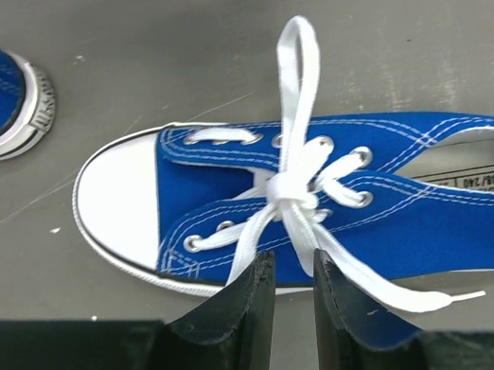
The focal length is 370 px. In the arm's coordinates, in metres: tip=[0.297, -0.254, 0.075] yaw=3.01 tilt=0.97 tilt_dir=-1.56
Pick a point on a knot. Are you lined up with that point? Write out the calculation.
Knot: pixel (290, 195)
Spot straight below the gripper: (294, 259)
Offset right in the picture: about 0.003 m
Offset up in the picture: about 0.025 m
Picture right, in the arm's axes = (cos(yaw), sin(yaw)) = (cos(3.01), sin(3.01)) = (-0.991, 0.131)
Picture up, in the arm's axes = (-sin(yaw), cos(yaw)) = (-0.131, -0.991)
Move = offset right * picture right + offset up * picture up = 0.003 * (-0.991, 0.131) + 0.025 * (-0.131, -0.991) = (-0.006, -0.024) m
Target = tip + move = (0.297, -0.254) + (-0.006, -0.024) = (0.291, -0.278) m
Length of the move = sqrt((-0.006)^2 + (-0.024)^2) = 0.025 m
Lined up (within 0.02 m)? 0.025 >= 0.02, so no
